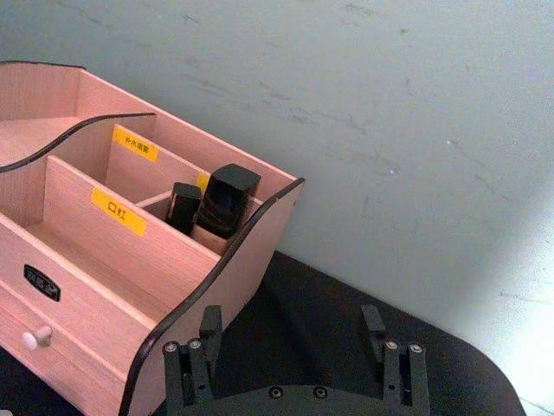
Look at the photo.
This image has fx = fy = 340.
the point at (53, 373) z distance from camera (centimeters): 21.9
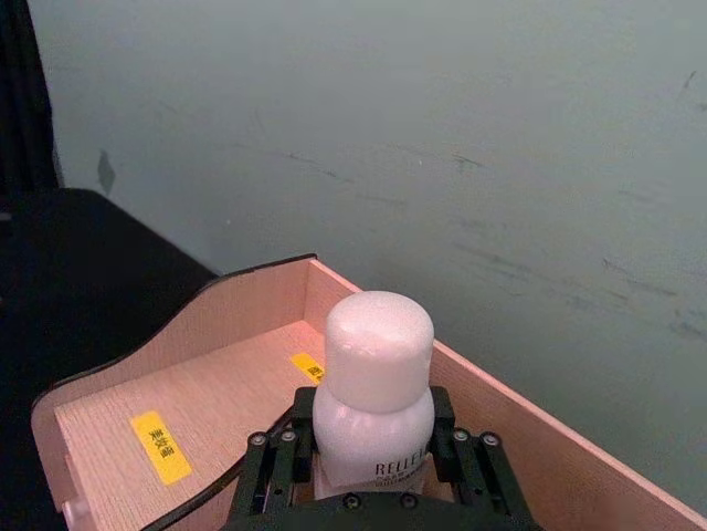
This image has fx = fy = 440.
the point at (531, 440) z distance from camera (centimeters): 21.3
